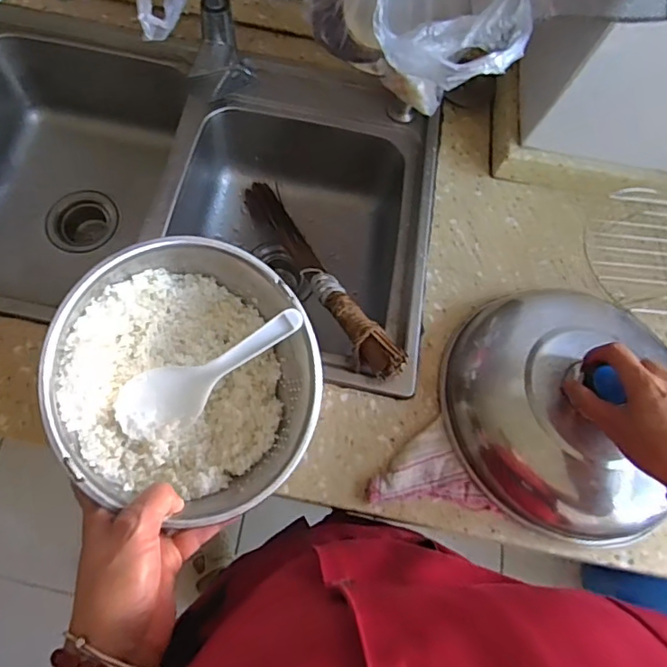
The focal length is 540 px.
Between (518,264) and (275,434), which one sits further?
(518,264)

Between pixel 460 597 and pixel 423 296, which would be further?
pixel 423 296

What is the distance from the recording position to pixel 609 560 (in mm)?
591

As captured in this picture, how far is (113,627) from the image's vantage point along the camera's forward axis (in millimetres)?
322

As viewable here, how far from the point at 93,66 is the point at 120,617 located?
79.2cm

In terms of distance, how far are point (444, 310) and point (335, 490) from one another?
0.232 metres

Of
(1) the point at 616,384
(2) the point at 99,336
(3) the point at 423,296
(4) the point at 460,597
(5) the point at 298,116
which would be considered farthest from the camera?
(5) the point at 298,116

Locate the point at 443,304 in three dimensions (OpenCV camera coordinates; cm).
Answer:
(12.4, -3.9, 63.8)

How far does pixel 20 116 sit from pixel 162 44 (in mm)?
290

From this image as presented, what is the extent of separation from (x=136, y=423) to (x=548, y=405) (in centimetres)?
39.0

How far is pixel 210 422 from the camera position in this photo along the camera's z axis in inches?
19.40

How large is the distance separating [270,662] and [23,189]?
0.913m

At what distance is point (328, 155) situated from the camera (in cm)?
77.7

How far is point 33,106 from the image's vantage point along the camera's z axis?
2.609ft

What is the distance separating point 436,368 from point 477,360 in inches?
1.71

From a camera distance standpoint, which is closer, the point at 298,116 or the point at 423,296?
the point at 423,296

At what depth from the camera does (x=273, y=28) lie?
719 mm

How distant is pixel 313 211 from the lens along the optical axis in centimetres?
81.2

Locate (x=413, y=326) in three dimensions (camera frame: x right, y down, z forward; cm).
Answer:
(8.6, -1.3, 61.2)

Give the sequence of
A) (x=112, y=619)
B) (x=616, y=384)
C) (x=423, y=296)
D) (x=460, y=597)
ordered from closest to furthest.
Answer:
1. (x=460, y=597)
2. (x=112, y=619)
3. (x=616, y=384)
4. (x=423, y=296)

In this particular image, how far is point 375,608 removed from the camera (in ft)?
0.896

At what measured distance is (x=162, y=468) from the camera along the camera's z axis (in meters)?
0.462

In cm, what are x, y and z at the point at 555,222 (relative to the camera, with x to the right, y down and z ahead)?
(27.8, -14.6, 69.5)
